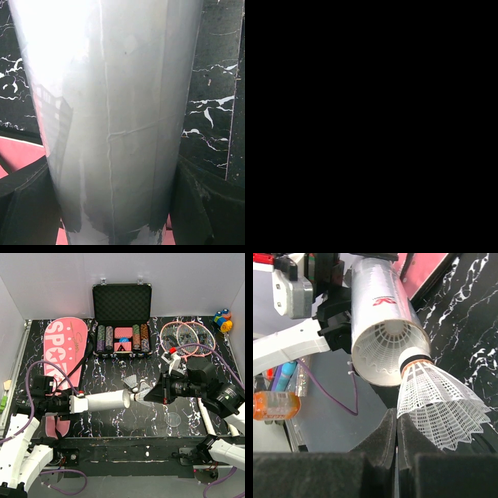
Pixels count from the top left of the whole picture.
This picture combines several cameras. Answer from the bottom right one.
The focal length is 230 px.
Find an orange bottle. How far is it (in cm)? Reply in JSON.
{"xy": [267, 406], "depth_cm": 74.7}
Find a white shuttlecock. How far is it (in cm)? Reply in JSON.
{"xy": [440, 406], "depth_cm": 15.0}
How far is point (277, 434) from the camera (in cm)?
249.9
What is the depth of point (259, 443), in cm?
233.6
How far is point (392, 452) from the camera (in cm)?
8.0
